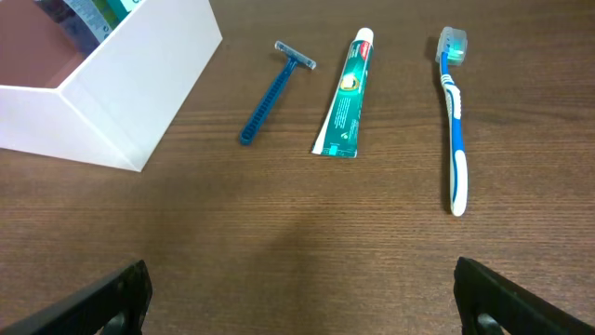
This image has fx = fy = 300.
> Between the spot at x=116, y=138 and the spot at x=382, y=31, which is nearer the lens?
the spot at x=116, y=138
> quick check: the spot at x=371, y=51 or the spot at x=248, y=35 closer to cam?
the spot at x=371, y=51
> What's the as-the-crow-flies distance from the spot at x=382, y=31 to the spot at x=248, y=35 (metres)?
0.153 m
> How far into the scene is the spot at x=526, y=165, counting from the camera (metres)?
0.215 m
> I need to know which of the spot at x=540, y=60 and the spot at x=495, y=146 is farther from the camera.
the spot at x=540, y=60
